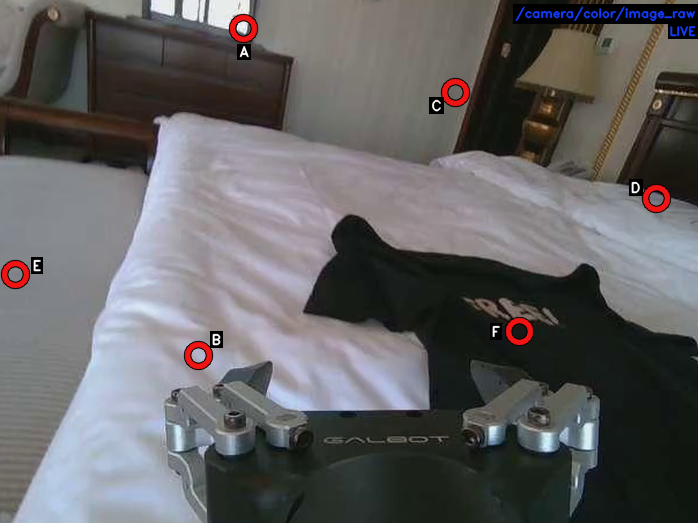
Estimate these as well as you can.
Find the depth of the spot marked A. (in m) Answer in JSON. {"value_m": 3.12}
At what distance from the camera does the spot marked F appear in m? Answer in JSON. {"value_m": 0.58}
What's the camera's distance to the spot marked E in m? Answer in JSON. {"value_m": 0.77}
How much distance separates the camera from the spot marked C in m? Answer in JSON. {"value_m": 3.77}
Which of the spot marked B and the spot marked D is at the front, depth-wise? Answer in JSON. {"value": "spot marked B"}
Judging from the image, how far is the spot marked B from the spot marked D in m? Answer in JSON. {"value_m": 2.09}
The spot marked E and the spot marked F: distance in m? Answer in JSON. {"value_m": 0.81}
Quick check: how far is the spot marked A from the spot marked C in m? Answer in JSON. {"value_m": 1.74}
